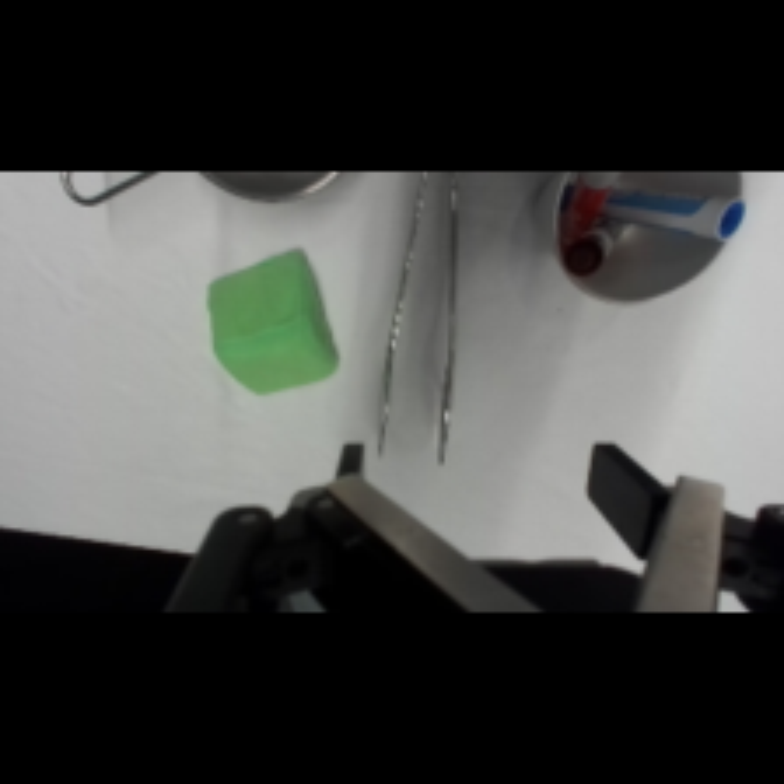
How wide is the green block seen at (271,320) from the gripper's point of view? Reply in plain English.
0.084 meters or so.
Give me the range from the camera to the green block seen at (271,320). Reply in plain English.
It's 0.315 meters away.
